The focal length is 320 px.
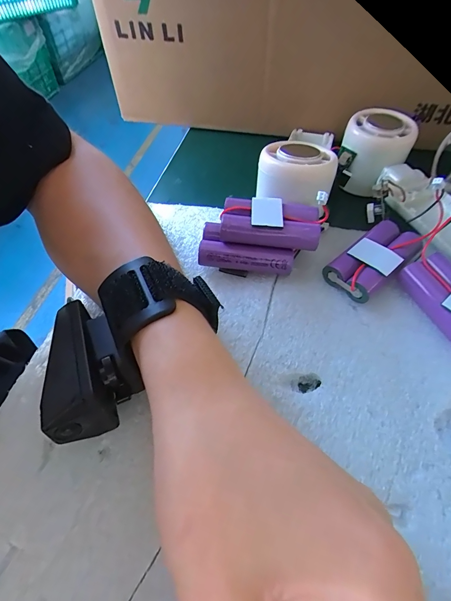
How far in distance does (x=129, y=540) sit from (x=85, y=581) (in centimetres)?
2.2

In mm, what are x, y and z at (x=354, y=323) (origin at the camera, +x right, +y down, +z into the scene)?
(83, 15, 209)

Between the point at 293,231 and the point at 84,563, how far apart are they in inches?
8.09

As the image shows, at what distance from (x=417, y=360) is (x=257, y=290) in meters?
0.11

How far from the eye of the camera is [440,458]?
16.3 cm

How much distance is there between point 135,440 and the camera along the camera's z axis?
169 millimetres

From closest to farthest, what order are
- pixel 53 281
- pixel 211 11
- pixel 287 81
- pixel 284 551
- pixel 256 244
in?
pixel 284 551
pixel 256 244
pixel 287 81
pixel 211 11
pixel 53 281

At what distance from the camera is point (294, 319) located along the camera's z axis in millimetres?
212

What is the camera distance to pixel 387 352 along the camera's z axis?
19.8 cm

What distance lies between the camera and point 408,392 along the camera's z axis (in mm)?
184

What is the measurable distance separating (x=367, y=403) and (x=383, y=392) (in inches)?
0.48

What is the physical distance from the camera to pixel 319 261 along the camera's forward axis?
241 mm

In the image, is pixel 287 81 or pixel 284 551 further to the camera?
pixel 287 81

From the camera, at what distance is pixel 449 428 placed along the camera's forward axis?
0.17 m

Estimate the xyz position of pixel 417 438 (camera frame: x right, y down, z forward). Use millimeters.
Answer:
(100, 72, 169)

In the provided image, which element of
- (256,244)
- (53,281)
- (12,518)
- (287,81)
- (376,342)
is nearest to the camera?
(12,518)

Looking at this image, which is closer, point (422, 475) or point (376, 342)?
point (422, 475)

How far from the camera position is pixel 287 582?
89 millimetres

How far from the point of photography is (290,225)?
0.21 m

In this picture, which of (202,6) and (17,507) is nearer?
(17,507)

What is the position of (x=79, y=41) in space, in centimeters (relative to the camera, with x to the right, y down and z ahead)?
(-90.0, -159.0, 199.0)

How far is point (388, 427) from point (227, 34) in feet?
1.67

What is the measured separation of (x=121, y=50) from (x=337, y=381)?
36.7 cm
